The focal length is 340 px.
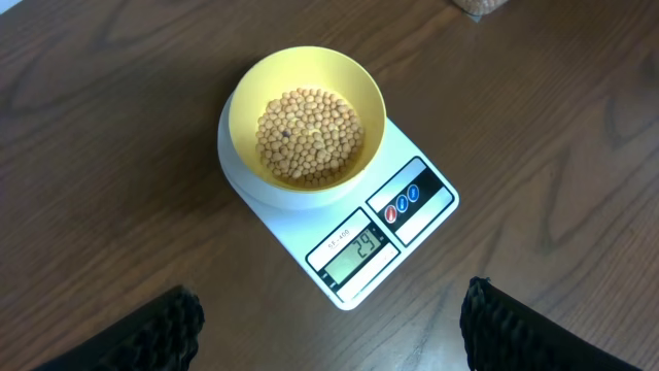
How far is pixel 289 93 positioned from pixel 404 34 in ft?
0.531

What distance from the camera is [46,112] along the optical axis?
33.7 cm

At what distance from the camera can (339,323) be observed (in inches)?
11.73

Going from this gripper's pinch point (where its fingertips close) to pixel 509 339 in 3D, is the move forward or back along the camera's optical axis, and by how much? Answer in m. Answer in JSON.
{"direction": "back", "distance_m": 0.021}

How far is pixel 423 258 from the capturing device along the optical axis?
1.028 ft

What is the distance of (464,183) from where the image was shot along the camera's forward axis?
0.331 meters

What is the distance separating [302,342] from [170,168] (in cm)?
20.6

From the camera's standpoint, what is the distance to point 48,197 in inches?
12.47

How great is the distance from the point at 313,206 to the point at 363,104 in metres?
0.096

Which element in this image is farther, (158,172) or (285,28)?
(285,28)

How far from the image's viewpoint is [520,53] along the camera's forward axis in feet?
1.213

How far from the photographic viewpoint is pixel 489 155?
13.36 inches

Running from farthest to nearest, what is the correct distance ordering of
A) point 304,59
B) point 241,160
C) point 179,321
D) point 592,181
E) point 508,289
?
point 592,181, point 508,289, point 304,59, point 241,160, point 179,321

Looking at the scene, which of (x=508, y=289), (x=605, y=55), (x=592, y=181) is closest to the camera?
(x=508, y=289)

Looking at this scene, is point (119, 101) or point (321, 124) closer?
point (321, 124)

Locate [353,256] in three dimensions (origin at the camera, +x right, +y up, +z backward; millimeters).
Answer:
(19, -61, -294)

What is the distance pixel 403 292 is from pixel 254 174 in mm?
173

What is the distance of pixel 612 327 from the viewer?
0.304 m

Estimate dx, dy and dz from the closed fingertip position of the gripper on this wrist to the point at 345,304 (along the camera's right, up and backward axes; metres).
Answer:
(0.012, -0.068, -0.191)

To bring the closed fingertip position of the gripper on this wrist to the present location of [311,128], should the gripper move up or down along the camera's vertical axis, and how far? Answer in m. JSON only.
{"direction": "up", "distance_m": 0.083}

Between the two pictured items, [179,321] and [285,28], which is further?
[285,28]

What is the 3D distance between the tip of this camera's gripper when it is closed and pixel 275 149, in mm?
205

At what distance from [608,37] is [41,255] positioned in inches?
24.82

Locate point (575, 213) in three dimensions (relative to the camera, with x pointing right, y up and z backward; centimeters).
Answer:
(24.0, -2.8, -32.8)

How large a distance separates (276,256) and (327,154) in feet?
0.350

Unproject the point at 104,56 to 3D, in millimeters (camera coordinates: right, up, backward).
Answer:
(-243, 139, -354)

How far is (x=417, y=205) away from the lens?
0.307 meters
